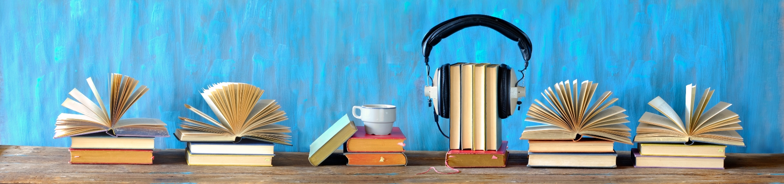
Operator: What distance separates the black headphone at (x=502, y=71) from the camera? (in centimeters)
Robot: 121.2 cm.
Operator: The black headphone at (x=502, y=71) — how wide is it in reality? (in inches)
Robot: 7.9 in.
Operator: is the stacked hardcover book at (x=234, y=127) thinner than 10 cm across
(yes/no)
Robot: No.
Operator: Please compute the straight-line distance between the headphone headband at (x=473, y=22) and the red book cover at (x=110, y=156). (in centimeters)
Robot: 73.7 cm.
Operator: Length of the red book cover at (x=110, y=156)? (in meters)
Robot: 0.158 m.
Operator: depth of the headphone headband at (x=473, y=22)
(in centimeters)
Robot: 125.2 cm.
